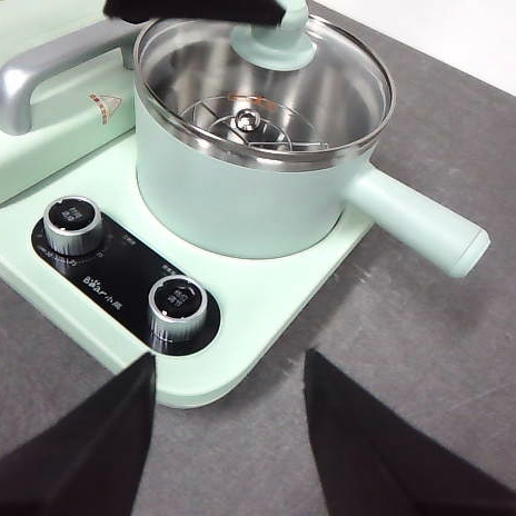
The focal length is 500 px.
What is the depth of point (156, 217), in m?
0.336
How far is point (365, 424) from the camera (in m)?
0.085
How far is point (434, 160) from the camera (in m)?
0.514
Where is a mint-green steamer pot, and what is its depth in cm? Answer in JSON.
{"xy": [256, 154], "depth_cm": 25.8}
